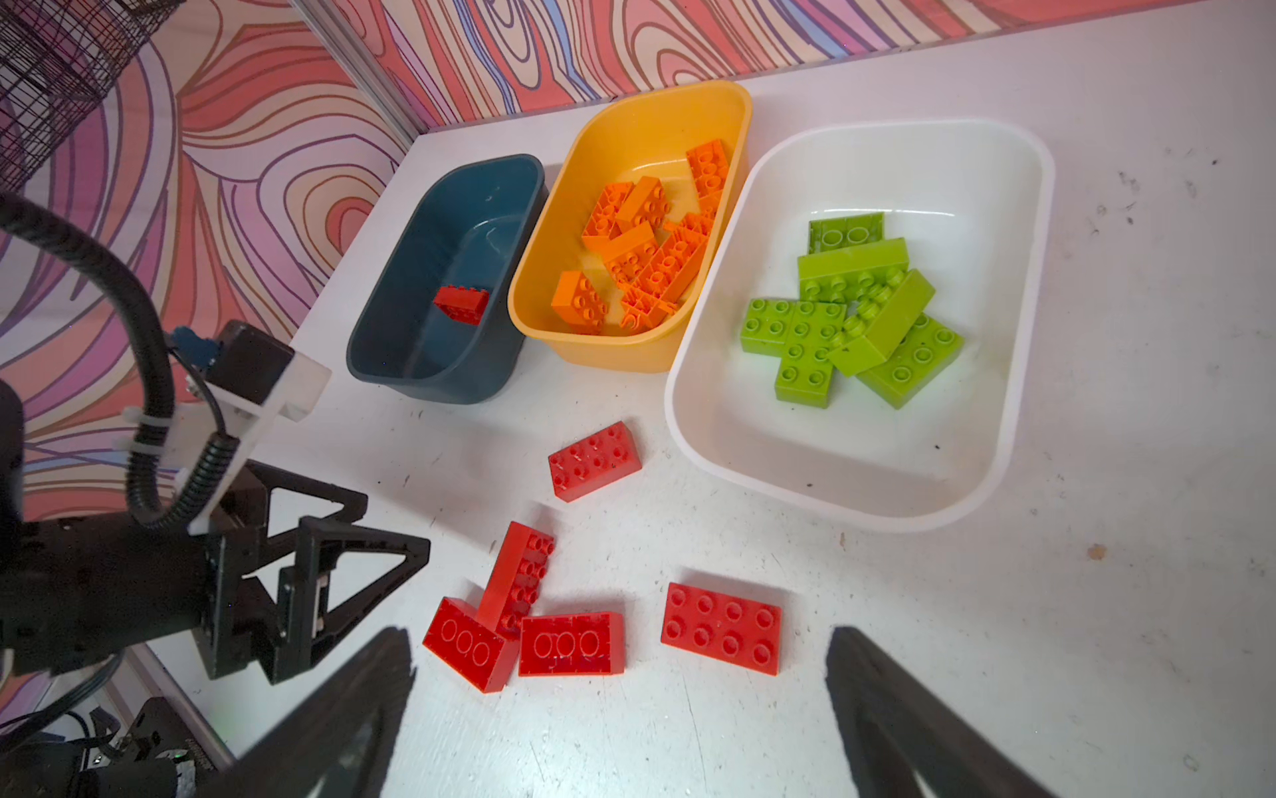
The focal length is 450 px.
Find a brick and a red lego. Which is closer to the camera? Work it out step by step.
Brick: at (600, 458), depth ≈ 32.0 cm
Red lego: at (724, 627), depth ≈ 24.8 cm
Depths: 24.8 < 32.0
Closer: red lego
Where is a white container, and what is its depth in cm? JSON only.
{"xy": [870, 463], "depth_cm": 26.8}
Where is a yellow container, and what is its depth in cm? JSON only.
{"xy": [640, 137], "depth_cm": 43.6}
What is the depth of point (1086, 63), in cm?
32.4
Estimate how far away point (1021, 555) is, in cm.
22.6
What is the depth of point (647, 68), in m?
0.533
